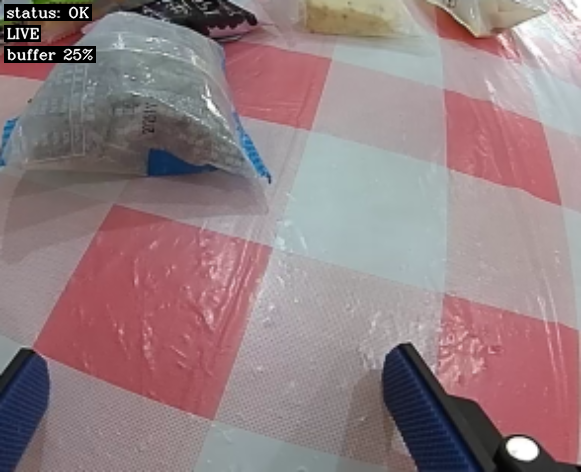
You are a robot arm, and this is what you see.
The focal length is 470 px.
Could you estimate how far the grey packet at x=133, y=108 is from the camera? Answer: About 5.2 inches.
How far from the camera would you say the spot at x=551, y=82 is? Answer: About 9.2 inches.
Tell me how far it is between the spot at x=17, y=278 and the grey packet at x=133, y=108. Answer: About 2.5 inches.
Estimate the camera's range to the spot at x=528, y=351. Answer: About 5.2 inches.
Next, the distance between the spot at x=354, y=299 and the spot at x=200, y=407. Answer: About 2.1 inches.
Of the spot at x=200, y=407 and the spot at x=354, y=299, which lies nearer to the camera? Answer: The spot at x=200, y=407.
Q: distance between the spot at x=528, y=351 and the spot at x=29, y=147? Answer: About 6.7 inches.
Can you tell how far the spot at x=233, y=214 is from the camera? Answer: About 5.9 inches.
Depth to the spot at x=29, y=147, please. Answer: About 4.9 inches.
